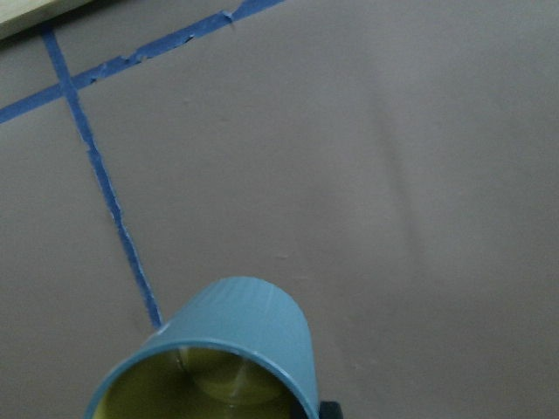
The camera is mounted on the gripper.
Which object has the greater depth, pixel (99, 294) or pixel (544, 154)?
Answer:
Pixel (99, 294).
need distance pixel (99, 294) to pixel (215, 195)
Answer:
12.0 centimetres.
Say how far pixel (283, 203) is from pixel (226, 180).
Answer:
4.3 centimetres.
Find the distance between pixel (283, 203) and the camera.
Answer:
27.8 centimetres.
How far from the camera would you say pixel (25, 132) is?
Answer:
29.9 centimetres.
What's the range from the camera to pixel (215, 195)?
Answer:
28.4 centimetres.
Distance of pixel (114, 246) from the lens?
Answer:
30.0 centimetres.
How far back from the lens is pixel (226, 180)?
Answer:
28.1 centimetres.
